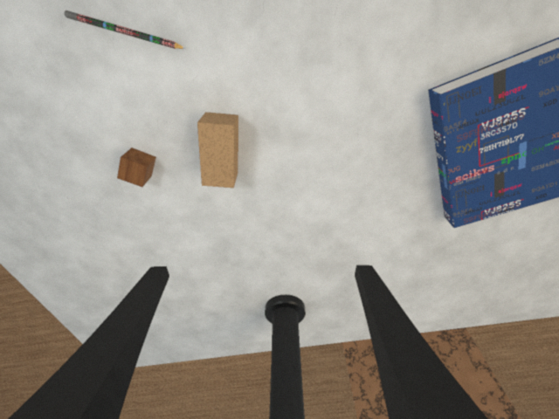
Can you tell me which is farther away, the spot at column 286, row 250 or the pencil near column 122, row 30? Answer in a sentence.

The spot at column 286, row 250 is further.

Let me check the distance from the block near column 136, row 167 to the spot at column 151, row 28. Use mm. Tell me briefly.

Approximately 179 mm.

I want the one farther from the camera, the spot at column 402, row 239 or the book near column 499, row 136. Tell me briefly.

The spot at column 402, row 239, by depth.

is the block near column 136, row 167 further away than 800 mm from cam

No.

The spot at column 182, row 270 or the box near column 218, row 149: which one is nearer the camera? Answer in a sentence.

The nearer one is the box near column 218, row 149.

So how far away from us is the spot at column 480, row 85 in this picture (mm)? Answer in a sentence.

Its depth is about 355 mm.

